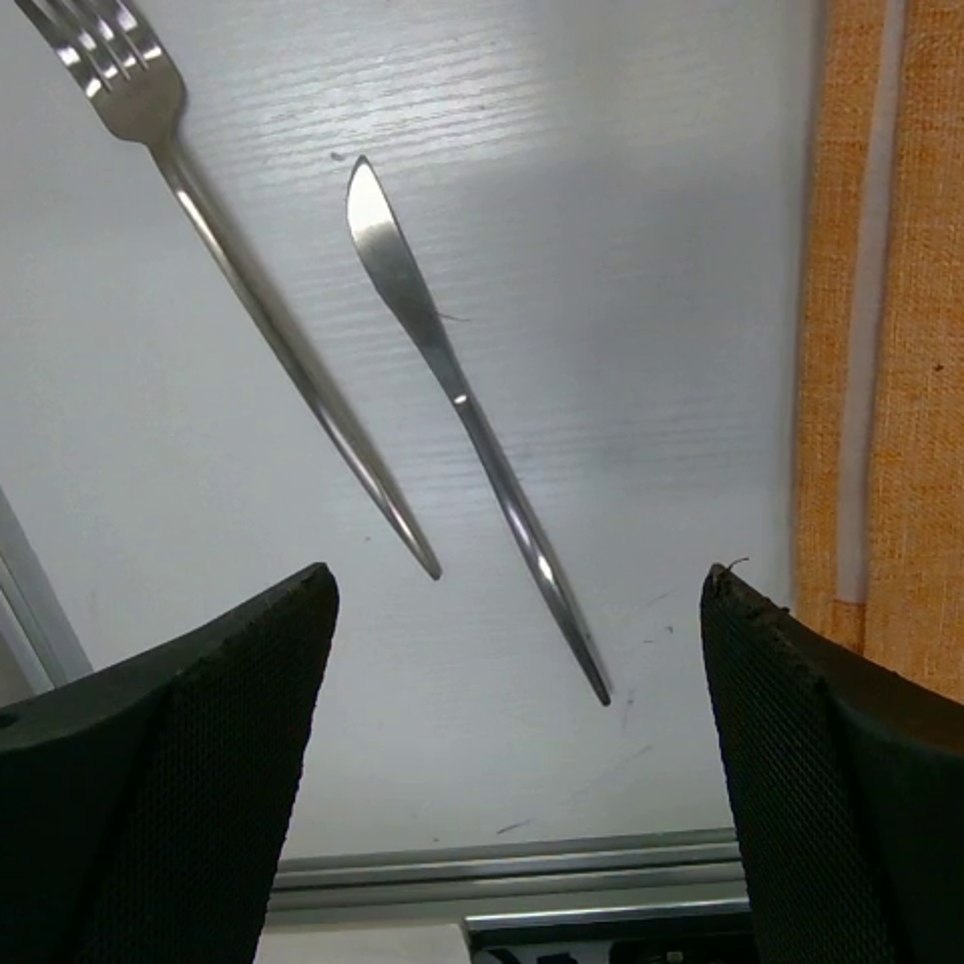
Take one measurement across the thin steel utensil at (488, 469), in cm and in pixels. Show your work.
Actual size ≈ 20.3 cm
Opposite edges: (350, 179), (594, 692)
Apparent size = √((594 − 350)² + (692 − 179)²) = 568 px
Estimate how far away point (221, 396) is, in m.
0.262
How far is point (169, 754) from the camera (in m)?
0.087
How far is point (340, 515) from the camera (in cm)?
28.2
